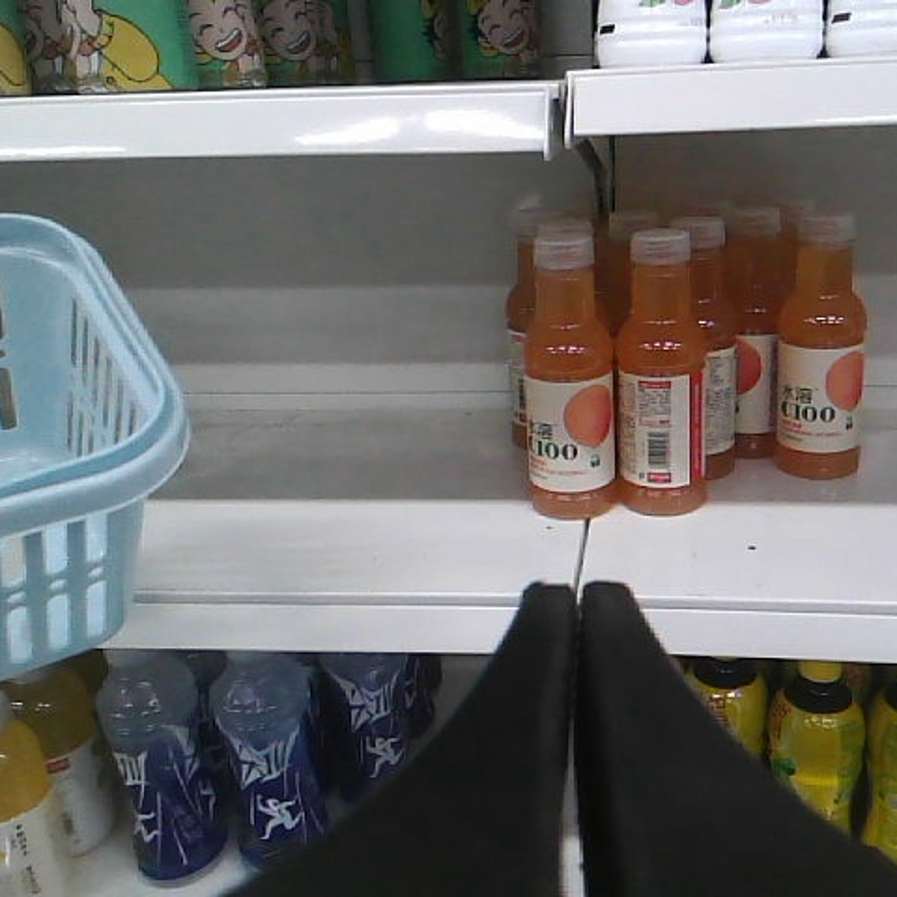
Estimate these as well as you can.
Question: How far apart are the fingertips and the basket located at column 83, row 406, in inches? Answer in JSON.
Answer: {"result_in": 17.3}

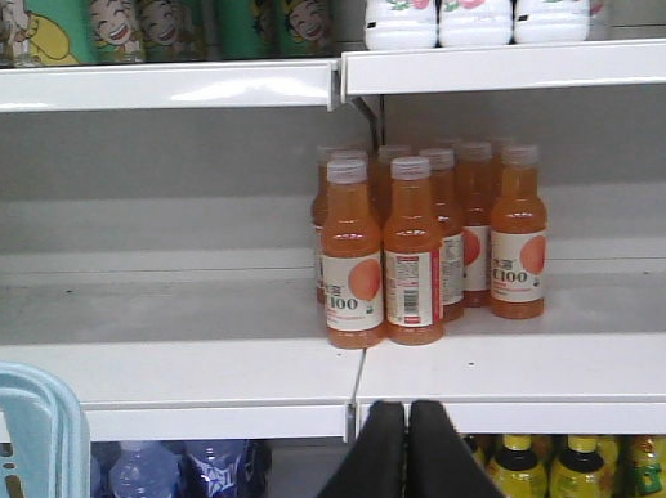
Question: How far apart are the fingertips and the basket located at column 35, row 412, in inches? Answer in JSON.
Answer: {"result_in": 11.7}

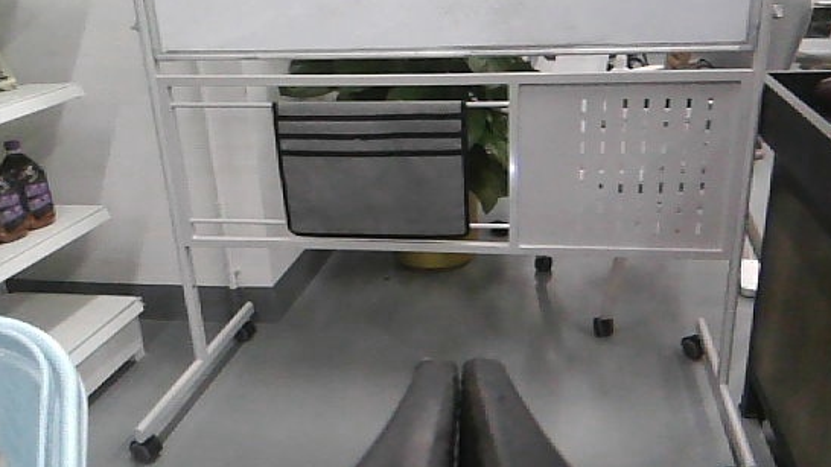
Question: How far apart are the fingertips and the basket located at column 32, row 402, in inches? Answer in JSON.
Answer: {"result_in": 12.1}

